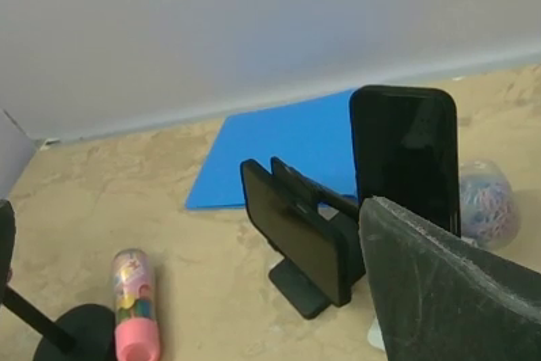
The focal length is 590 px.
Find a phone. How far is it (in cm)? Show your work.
Location: (403, 118)
Opposite edges: (354, 162), (457, 159)
Size in pixels = √((457 − 354)² + (162 − 159)²) = 103 px
True size ≈ 7.4 cm
Distance from the camera = focal length × true size / size in pixels = 590 × 7.4 / 103 = 42.4 cm
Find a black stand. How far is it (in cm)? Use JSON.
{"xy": [75, 357], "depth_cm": 61.4}
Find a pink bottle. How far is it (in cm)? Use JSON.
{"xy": [136, 335], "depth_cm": 56.1}
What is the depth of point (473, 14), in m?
0.615
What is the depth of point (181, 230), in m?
0.697
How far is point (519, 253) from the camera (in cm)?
47.0
